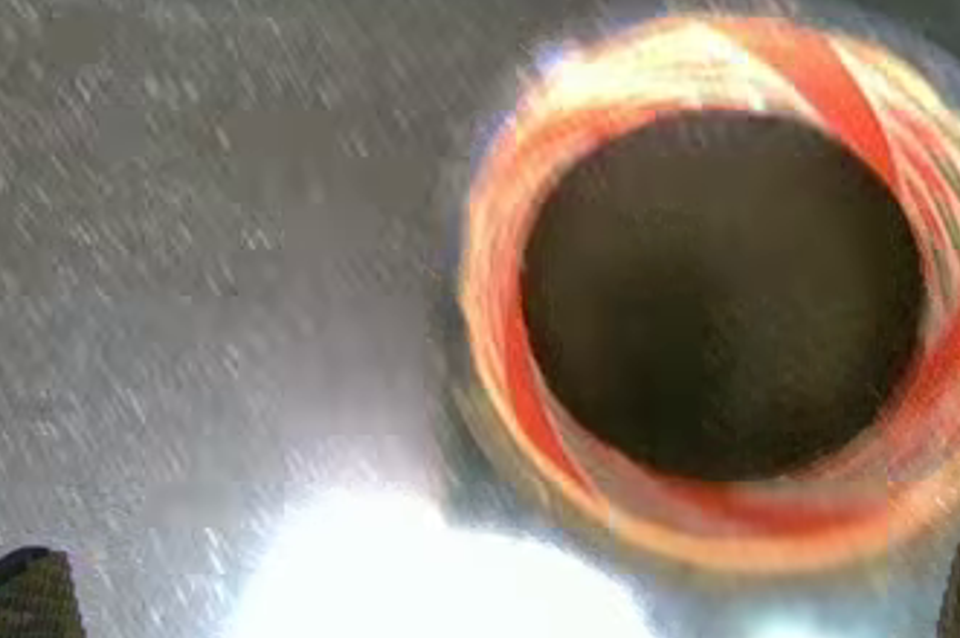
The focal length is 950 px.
sideways offset of the tape roll near (749, 520) from fingertips ... right 35 millimetres
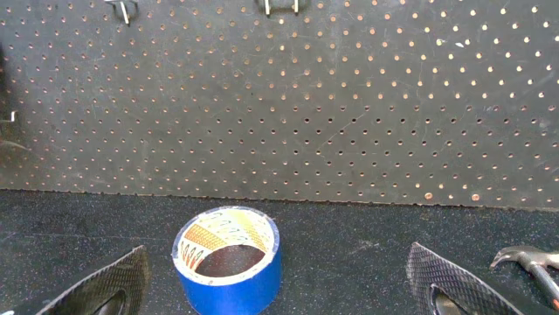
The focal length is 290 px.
sideways offset of the tape roll near (229, 262) from fingertips ... left 52 millimetres
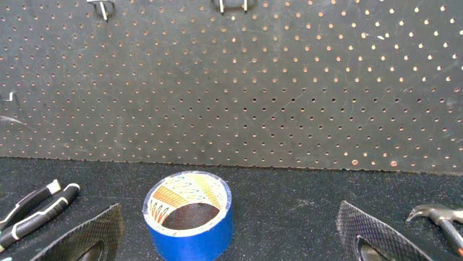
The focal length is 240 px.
sideways offset of the tape roll near (189, 216) from fingertips ... left 53 millimetres
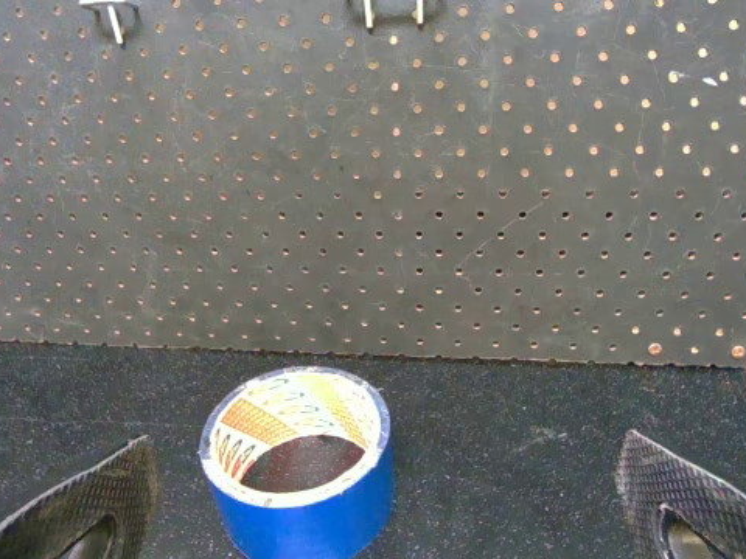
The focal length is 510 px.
sideways offset of the tape roll near (300, 465) from fingertips ... left 52 millimetres
